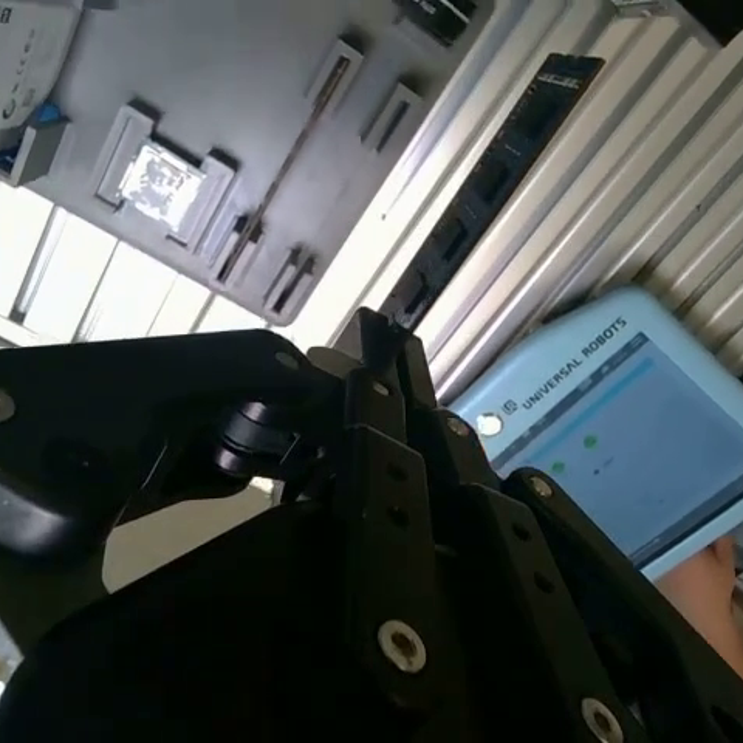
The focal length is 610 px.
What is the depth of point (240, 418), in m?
0.10
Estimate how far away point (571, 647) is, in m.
0.07
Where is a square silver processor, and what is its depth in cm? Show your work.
Location: (160, 184)
Opposite edges: (129, 167), (194, 203)
Size in pixels = √((194 - 129)² + (203 - 167)²) = 74 px
Physical size ≈ 3.8 cm
Distance from the camera = focal length × physical size / size in pixels = 610 × 3.8 / 74 = 31.3 cm
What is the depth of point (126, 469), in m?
0.07
